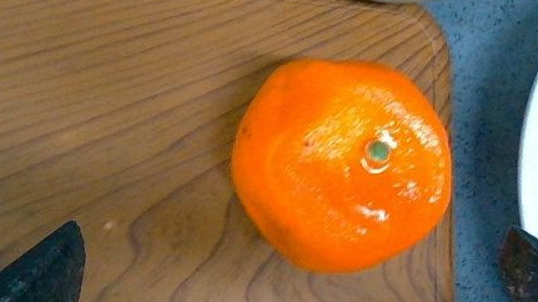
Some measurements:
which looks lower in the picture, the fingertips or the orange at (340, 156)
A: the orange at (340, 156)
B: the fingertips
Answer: B: the fingertips
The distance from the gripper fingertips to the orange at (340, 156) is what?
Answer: 5 cm
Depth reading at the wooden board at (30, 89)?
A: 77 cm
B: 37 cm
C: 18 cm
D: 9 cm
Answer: C: 18 cm
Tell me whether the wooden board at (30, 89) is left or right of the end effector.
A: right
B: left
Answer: B: left
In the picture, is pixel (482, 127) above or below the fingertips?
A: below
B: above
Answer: B: above
